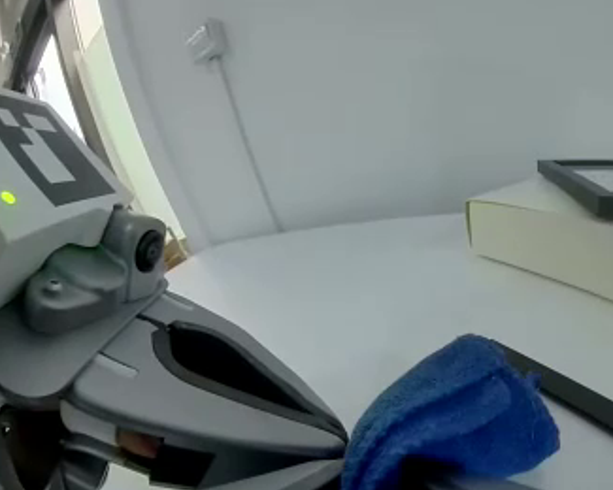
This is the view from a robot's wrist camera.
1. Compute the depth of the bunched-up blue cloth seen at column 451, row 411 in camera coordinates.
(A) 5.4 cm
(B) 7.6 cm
B
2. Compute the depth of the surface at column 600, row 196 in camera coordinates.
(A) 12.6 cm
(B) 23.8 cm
A
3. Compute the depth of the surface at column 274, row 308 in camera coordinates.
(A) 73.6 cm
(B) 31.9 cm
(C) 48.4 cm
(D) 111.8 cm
B
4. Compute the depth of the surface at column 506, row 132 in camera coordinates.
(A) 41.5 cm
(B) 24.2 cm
A
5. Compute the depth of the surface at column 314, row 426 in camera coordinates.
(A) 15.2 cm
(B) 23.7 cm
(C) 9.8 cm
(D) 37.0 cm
C
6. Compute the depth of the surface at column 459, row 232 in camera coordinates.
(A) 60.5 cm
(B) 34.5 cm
B
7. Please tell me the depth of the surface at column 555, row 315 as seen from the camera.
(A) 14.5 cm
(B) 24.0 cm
A
